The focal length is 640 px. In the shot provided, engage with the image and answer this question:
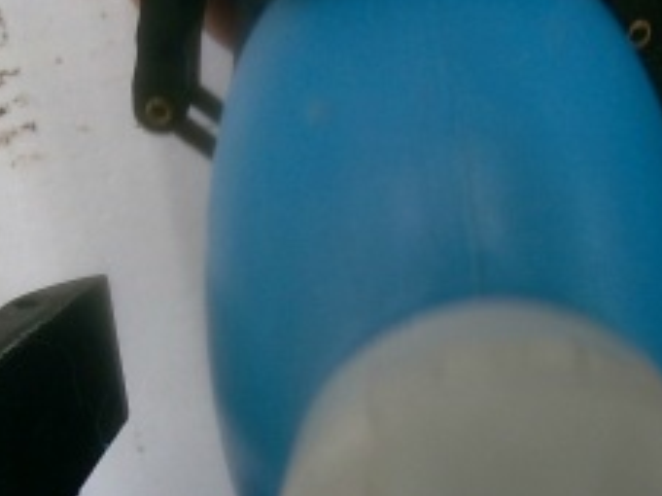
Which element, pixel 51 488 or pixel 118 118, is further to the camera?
pixel 118 118

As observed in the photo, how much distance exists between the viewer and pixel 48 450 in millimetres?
78

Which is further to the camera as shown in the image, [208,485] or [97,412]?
[208,485]

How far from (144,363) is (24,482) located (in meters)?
0.223

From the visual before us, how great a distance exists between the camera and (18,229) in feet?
0.917

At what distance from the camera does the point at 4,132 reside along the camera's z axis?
0.893 ft

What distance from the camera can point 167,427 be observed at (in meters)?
0.295

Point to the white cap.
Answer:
(532, 477)

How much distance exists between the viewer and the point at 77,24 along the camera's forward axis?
0.860 ft

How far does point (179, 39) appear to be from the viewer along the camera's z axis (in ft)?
0.425

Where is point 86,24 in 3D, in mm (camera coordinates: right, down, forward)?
(-97, -89, 262)

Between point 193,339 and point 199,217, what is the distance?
0.182 feet

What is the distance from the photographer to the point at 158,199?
274 millimetres

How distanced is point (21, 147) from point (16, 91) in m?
0.022

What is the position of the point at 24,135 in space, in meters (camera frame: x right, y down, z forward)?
(-0.126, -0.046, 0.272)

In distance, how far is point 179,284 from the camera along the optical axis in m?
0.281

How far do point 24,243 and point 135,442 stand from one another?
0.335 ft

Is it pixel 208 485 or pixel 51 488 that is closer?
pixel 51 488
